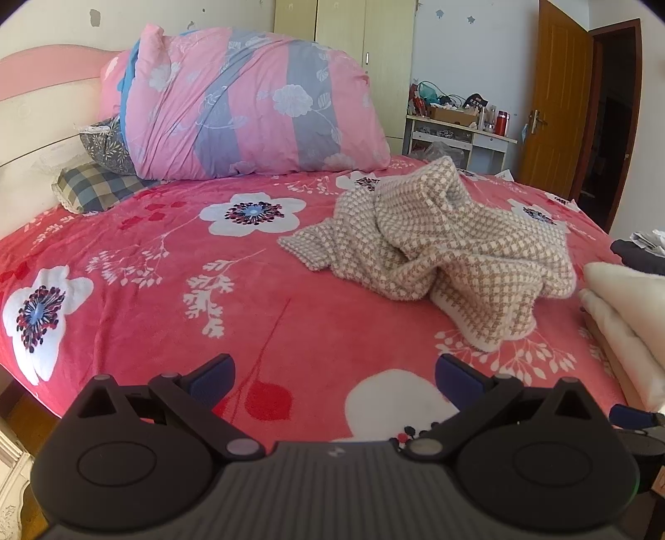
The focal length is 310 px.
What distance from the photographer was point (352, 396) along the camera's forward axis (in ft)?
0.97

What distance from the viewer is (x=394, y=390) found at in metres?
0.30

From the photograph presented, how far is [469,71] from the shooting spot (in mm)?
1954

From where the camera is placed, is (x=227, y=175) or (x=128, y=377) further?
(x=227, y=175)

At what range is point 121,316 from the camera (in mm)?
348

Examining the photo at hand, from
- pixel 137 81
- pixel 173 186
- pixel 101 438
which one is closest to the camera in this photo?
pixel 101 438

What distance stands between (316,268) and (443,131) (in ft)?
6.86

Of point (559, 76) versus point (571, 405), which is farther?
point (559, 76)

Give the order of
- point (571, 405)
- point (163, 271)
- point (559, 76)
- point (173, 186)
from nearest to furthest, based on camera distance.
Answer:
point (571, 405) < point (163, 271) < point (173, 186) < point (559, 76)

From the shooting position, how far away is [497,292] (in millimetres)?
326

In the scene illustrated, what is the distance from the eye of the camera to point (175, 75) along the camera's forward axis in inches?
25.54

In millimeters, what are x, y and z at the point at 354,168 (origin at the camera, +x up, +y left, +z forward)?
(392, -69, 994)

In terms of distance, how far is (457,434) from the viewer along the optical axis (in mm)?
65

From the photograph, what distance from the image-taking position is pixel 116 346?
0.31 m

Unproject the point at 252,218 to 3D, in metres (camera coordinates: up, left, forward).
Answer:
(0.146, 0.178, 0.652)

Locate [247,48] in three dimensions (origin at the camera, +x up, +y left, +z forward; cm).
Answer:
(72.9, 26.8, 72.6)

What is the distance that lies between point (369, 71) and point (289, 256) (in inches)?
79.82

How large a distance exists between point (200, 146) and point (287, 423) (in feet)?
2.62

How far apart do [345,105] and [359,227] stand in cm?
61.2

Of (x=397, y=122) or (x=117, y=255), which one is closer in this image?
(x=117, y=255)

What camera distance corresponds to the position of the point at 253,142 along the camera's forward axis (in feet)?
2.67

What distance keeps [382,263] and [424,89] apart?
231.2 cm

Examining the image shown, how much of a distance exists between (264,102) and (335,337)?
2.399 ft
